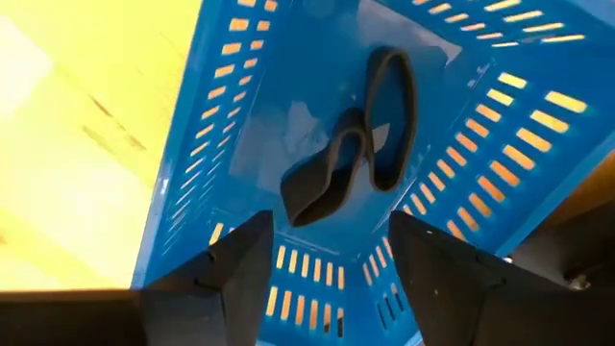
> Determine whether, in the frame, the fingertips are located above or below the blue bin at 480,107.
Below.
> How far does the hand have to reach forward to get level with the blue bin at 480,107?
3.5 centimetres.
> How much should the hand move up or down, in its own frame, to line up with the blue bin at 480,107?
Up: 3.5 centimetres.
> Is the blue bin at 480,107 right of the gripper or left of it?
Right.
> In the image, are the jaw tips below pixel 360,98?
Yes.
